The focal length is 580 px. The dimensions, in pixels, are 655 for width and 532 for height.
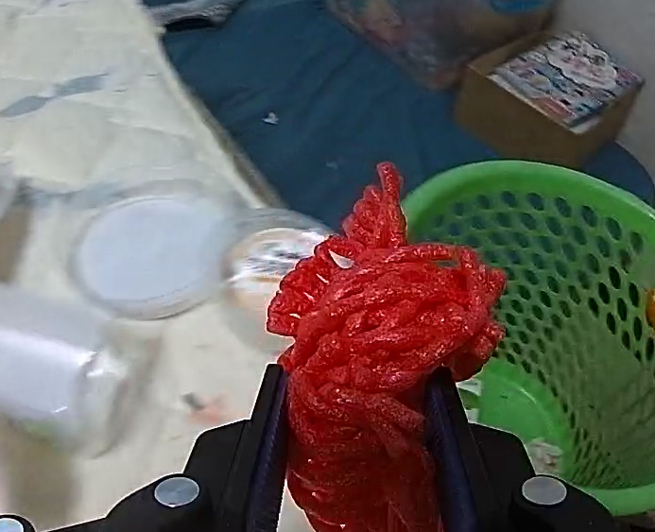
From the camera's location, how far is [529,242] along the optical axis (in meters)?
0.464

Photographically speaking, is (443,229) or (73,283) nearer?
(73,283)

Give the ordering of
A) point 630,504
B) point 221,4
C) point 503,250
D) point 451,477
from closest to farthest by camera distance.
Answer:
1. point 451,477
2. point 630,504
3. point 503,250
4. point 221,4

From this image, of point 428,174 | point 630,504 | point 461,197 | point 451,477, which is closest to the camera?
point 451,477

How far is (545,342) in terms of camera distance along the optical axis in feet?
1.729

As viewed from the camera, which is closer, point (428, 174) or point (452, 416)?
point (452, 416)

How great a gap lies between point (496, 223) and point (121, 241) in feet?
0.947

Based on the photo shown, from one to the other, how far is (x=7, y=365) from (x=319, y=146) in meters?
0.645

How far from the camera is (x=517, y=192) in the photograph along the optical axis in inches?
16.91

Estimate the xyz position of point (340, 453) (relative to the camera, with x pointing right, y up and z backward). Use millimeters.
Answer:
(2, -36, -107)

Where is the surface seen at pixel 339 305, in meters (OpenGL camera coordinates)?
(0.003, -0.008, -0.121)

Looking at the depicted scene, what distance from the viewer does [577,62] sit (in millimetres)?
888

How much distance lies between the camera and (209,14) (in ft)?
3.419

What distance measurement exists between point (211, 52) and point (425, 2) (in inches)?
15.13

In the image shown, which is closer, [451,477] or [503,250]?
[451,477]

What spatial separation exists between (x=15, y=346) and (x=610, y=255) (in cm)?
42.8

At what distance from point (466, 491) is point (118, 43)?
16.96 inches

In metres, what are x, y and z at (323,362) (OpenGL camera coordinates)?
(-0.001, -0.019, -0.114)

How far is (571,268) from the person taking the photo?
46.8 centimetres

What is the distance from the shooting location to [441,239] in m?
0.431

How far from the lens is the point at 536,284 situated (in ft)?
1.621

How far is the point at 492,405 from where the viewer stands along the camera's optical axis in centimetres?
55.5

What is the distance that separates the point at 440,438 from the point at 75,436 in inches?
7.39
